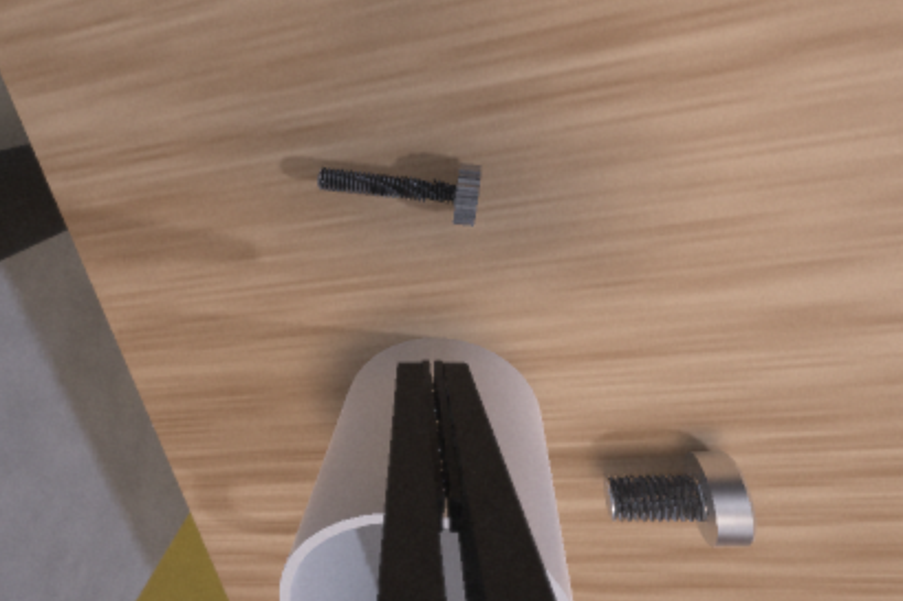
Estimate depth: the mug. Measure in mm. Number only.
132
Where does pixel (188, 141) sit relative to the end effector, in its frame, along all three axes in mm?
left: 81; up: 45; forward: 72
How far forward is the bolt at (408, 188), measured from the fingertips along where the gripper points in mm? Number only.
48
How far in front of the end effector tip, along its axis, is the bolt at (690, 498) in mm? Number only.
25
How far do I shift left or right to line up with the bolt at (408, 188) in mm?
left: 5
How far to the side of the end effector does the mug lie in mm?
left: 19
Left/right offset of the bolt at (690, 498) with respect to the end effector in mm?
right: 93
